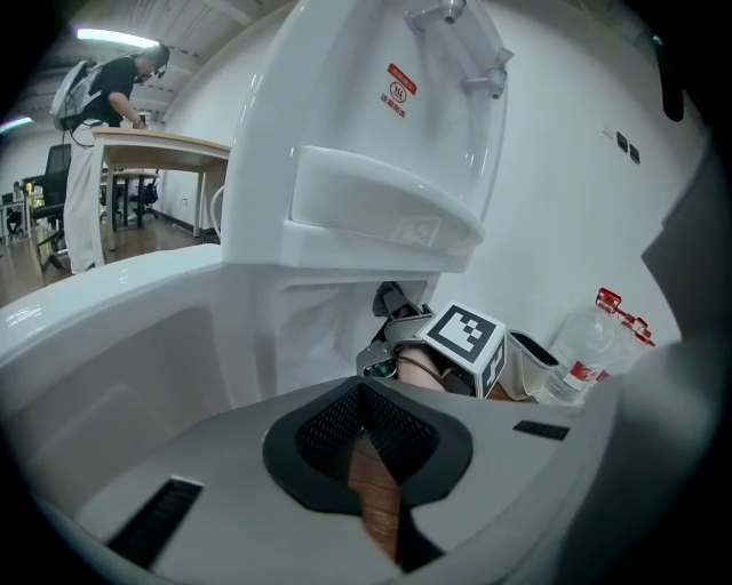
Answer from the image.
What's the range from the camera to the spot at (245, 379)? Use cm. ~11.3 centimeters.
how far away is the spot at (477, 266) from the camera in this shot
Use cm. ~62.5 centimeters.
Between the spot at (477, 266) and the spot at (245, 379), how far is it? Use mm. ~773 millimeters.
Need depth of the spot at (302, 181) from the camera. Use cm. ~6.7 centimeters.
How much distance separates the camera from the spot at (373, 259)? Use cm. ~11.3 centimeters.
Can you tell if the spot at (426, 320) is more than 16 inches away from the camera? No.
